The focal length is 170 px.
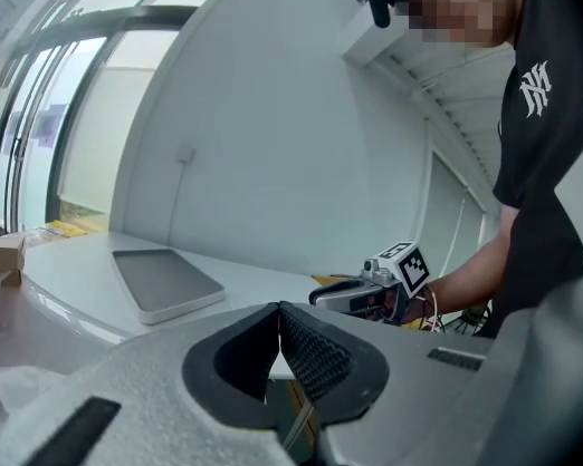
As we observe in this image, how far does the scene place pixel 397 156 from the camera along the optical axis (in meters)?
1.220

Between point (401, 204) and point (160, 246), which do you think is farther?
point (401, 204)

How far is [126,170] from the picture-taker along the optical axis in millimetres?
618

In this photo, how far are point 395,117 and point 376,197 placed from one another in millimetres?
755

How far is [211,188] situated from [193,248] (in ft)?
1.145

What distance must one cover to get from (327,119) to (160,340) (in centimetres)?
123.7

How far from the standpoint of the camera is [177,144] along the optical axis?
706 millimetres

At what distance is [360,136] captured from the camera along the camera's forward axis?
1066mm

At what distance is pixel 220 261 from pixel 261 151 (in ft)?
2.111

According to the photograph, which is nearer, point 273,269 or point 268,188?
point 268,188

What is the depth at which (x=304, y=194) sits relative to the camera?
1006mm

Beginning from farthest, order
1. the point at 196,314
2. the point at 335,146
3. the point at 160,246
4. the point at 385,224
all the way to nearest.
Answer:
the point at 385,224
the point at 335,146
the point at 160,246
the point at 196,314

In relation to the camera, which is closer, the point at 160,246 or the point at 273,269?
the point at 160,246

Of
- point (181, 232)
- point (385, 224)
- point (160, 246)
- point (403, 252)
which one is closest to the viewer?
point (403, 252)

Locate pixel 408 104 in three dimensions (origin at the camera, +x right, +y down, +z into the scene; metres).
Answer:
(1.143, -1.176, 1.188)

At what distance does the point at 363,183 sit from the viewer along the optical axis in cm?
114.3

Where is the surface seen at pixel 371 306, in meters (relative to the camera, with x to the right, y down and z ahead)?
(0.122, 0.111, 0.240)

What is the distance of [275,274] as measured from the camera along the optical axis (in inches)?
32.69

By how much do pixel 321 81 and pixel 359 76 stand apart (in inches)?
15.52

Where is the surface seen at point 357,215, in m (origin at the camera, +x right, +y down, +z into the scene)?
(0.475, -0.119, 1.176)

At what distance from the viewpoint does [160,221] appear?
2.486 feet

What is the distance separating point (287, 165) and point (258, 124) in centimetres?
29.4

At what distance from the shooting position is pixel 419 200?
1420 millimetres
